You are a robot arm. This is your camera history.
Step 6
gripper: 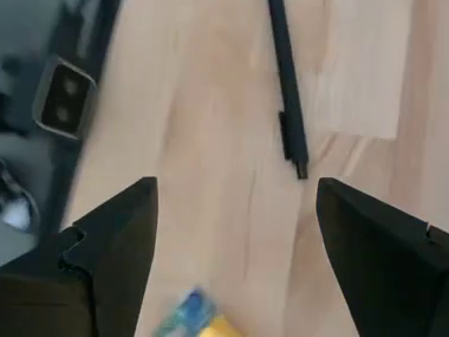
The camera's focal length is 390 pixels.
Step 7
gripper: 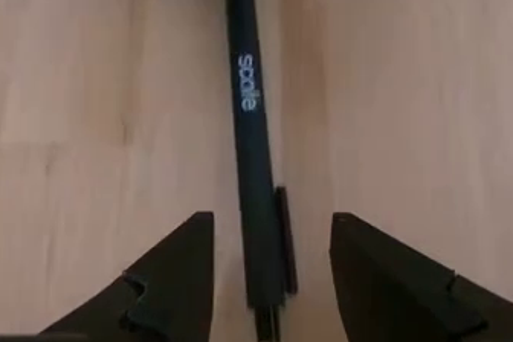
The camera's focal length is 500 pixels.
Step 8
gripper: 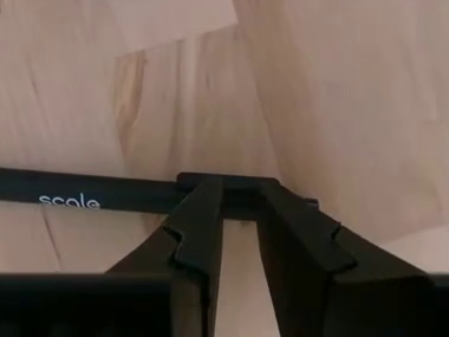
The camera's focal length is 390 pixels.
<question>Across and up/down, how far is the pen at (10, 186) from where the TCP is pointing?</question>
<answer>6.4cm to the left and 0.4cm up</answer>
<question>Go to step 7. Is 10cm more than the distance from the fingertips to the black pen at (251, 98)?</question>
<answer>Yes</answer>
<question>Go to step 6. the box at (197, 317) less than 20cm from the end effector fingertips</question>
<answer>Yes</answer>
